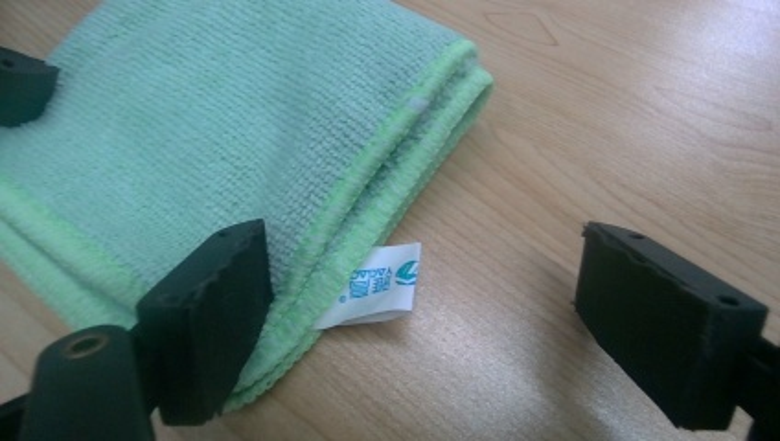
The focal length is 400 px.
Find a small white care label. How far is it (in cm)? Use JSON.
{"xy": [374, 300], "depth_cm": 9.7}
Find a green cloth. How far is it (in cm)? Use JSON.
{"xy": [280, 113], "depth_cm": 10.4}
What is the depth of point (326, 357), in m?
0.098
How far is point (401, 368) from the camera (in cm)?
9.7
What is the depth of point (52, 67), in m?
0.129
